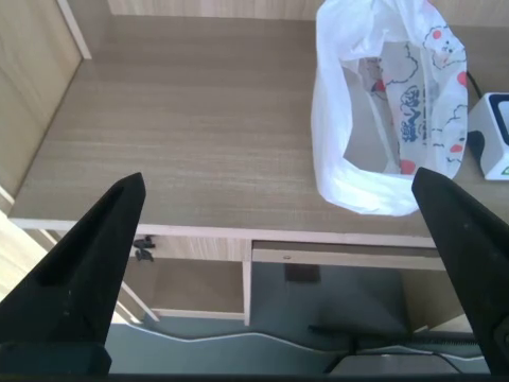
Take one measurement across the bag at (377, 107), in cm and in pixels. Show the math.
Real size: about 19.4 cm
Edges: (313, 107), (467, 107)
Size in the image = 467 - 313 = 154 px
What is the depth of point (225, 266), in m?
1.053
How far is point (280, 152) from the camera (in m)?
0.523
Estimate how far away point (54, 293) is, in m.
0.078
